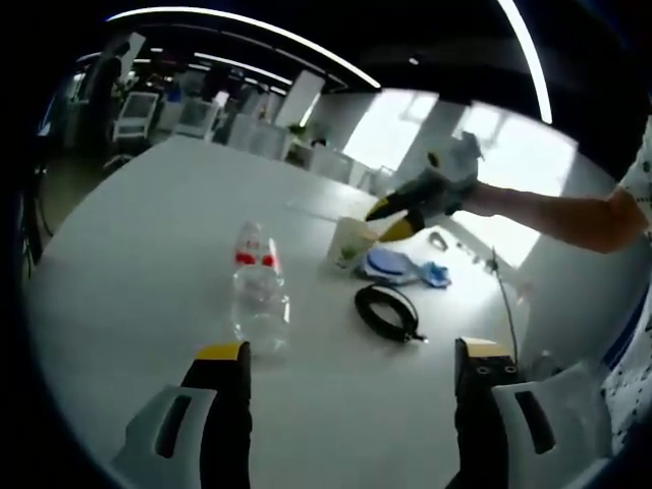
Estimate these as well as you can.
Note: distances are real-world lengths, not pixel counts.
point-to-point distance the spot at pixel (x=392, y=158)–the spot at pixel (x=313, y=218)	333.9 cm
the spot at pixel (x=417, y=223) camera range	28.3 cm
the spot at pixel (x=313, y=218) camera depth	52.5 cm
